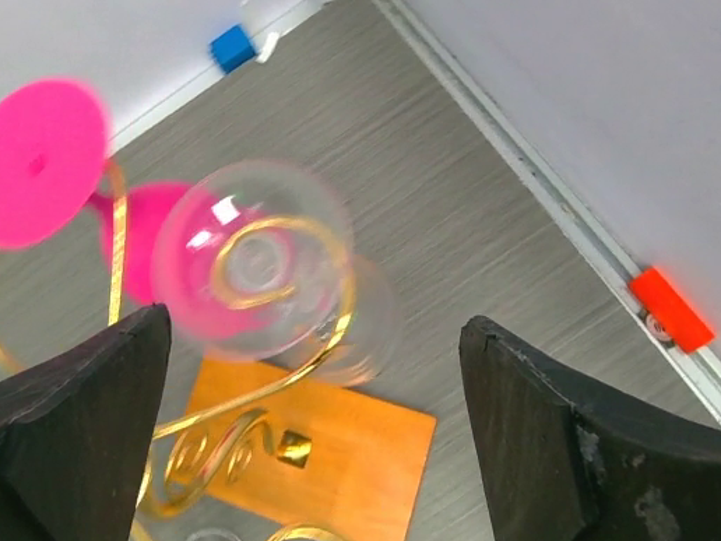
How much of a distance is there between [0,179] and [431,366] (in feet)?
1.236

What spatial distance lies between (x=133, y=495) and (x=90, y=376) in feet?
0.121

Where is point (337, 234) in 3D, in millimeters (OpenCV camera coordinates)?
(-8, -12, 203)

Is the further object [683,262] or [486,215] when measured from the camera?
[486,215]

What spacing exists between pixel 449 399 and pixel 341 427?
0.308 feet

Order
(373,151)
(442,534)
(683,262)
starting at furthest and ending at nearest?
(373,151)
(442,534)
(683,262)

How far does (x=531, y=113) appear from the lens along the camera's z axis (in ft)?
1.732

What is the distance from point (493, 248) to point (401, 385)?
14.6 cm

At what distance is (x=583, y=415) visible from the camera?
8.5 cm

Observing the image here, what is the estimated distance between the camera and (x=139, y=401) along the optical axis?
0.125 meters

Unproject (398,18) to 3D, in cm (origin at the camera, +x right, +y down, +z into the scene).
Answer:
(3.8, -25.7, 61.4)

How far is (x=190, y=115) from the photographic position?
629 mm

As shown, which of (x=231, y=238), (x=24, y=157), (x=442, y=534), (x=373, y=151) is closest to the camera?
(x=231, y=238)

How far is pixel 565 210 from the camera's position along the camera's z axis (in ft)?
1.791

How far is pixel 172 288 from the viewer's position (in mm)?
208

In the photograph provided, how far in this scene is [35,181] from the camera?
0.234m

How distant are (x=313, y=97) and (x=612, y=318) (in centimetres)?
34.9

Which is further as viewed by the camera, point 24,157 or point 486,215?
point 486,215

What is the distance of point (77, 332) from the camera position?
0.590 metres

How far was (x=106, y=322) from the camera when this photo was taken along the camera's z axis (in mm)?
588

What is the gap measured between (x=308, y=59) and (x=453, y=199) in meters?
0.217

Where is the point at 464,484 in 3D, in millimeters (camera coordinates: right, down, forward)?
(84, 174, 501)

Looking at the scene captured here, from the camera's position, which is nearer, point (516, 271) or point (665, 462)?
point (665, 462)
